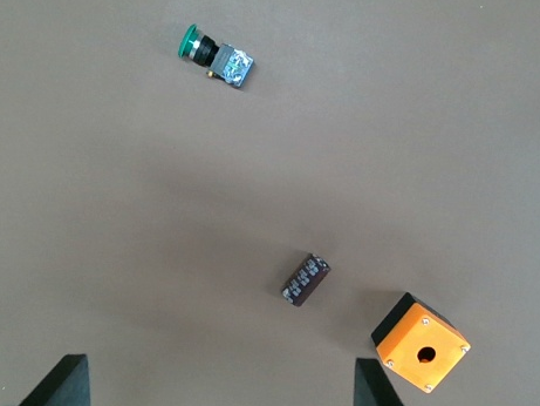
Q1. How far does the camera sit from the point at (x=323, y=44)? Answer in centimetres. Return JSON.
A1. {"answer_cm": 50.8}

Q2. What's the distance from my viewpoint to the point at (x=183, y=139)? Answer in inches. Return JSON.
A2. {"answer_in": 20.8}

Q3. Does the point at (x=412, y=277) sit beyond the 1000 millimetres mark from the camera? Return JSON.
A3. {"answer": false}

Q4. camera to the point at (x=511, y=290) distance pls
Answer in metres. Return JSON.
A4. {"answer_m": 0.578}

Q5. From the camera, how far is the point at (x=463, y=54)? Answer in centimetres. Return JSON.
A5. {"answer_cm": 51.2}

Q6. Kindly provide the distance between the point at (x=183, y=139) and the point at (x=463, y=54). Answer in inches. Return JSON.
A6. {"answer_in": 13.1}

